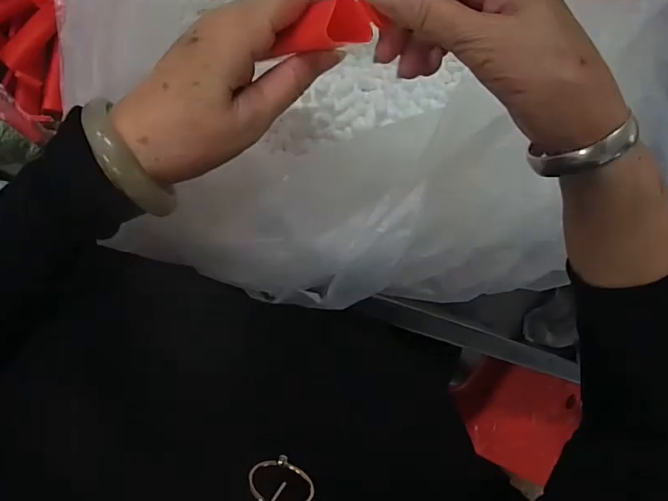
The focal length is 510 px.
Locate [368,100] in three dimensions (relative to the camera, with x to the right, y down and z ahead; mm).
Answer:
(30, -118, 388)

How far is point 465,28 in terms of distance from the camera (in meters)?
0.19

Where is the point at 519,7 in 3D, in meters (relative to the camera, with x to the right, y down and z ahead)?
(0.078, -0.099, 0.181)

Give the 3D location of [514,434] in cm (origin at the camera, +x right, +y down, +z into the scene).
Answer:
(28.0, 26.9, 70.0)

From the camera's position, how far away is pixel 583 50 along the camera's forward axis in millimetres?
174

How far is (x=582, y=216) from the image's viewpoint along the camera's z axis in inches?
8.85

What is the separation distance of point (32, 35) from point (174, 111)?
205mm

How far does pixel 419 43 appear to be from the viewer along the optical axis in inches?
8.90

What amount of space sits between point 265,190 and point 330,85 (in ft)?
0.38

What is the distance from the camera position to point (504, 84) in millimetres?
188

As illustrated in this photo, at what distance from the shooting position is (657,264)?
207 millimetres

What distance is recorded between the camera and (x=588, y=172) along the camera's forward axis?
205 millimetres

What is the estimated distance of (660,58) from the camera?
0.928 feet

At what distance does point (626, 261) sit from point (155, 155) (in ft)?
0.73

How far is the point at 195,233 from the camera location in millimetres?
313
